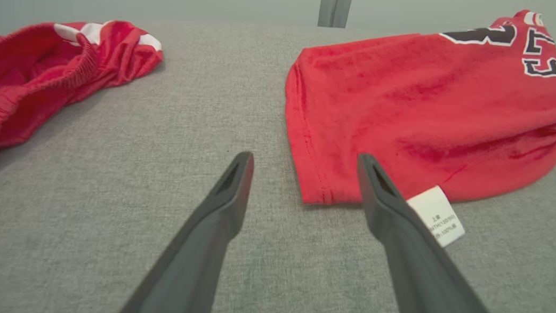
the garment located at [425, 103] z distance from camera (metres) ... 0.188
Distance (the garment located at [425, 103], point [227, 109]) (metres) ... 0.155
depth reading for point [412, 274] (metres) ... 0.059
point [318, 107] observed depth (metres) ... 0.204
